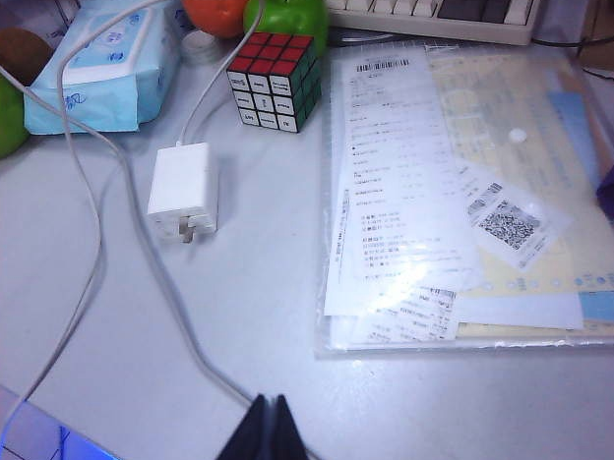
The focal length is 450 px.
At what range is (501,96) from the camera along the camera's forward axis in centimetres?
36.9

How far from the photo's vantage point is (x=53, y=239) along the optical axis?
1.179 feet

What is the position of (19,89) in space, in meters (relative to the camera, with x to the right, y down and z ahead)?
(-0.262, -0.128, 0.410)

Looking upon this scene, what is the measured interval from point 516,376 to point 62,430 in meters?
0.264

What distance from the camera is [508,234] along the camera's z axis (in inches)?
11.38

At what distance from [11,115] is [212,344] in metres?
0.294

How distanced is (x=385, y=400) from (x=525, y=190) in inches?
6.79

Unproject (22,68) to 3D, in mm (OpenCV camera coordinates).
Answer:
(-269, -153, 426)

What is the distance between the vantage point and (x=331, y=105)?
40.2 cm

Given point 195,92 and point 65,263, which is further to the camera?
point 195,92

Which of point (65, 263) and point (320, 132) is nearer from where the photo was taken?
point (65, 263)

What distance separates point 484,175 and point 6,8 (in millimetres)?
594

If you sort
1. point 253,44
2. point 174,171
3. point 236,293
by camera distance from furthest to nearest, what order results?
point 253,44 > point 174,171 > point 236,293

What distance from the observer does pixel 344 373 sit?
26.4 cm

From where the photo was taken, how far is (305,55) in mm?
371

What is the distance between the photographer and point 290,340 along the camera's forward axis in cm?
28.1

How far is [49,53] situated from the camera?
17.52 inches
